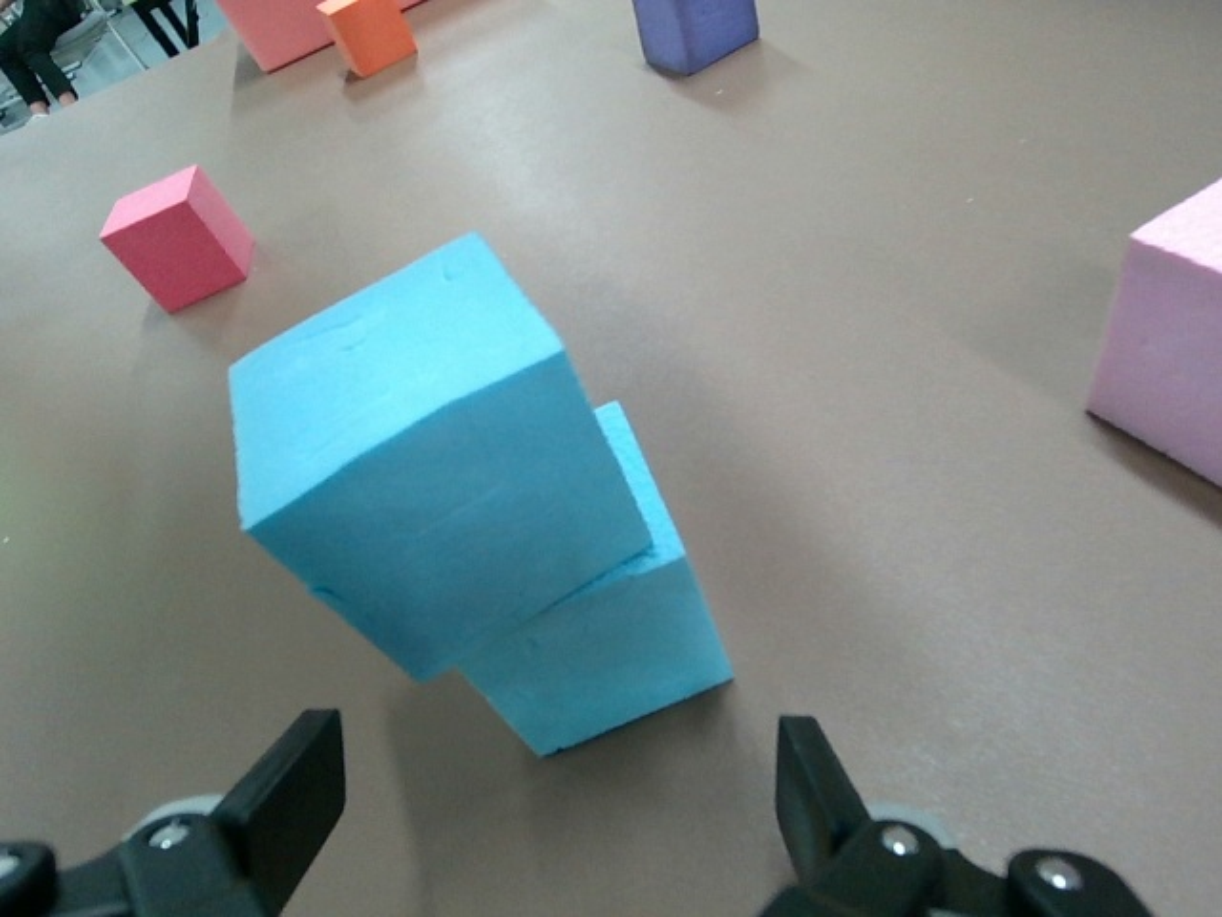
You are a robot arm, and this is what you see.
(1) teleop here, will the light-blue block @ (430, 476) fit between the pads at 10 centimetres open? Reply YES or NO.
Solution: YES
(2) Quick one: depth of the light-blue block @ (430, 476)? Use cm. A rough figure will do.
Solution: 13
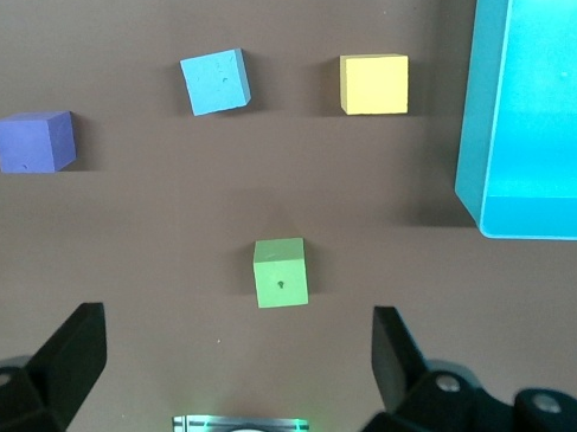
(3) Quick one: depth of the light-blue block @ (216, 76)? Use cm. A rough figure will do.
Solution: 48
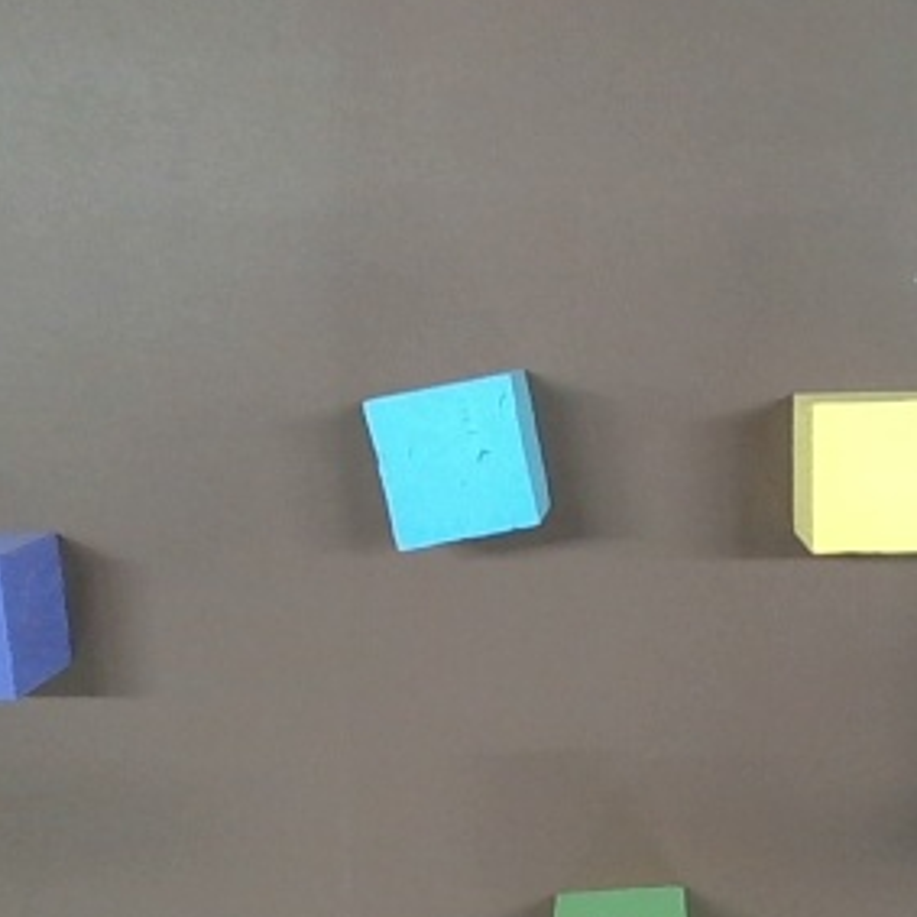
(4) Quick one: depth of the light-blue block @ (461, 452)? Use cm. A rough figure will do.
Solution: 49
